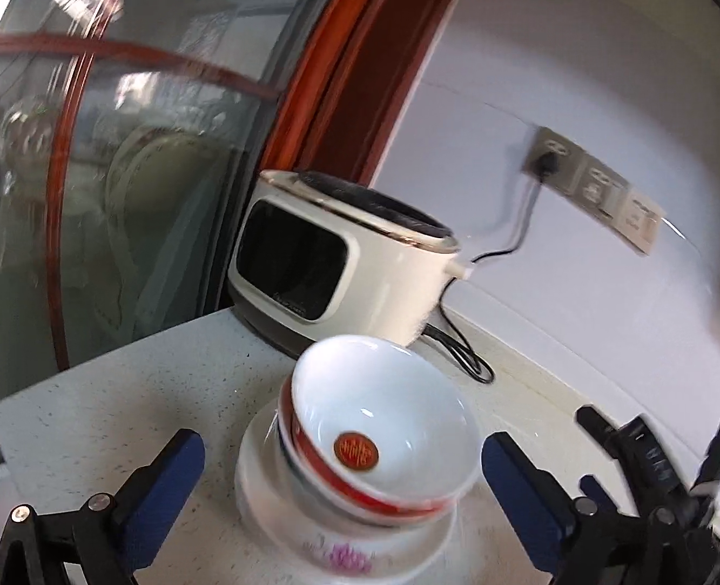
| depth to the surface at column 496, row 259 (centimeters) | 48.9 |
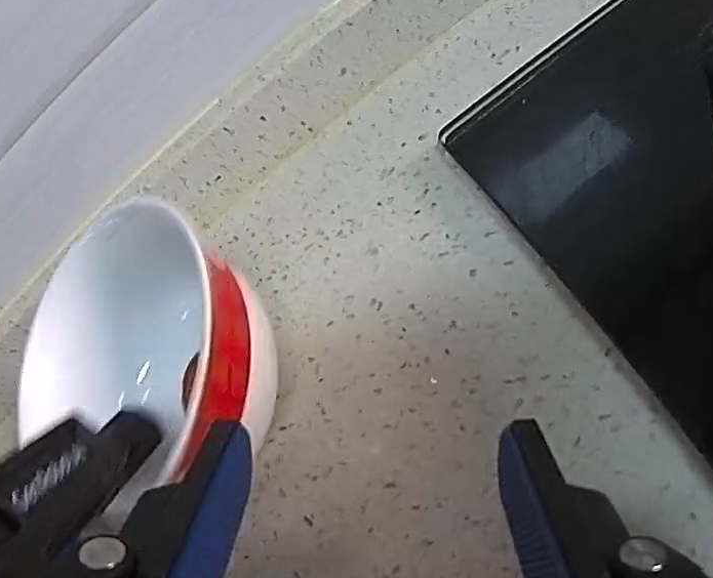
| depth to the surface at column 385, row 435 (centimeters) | 18.7 |
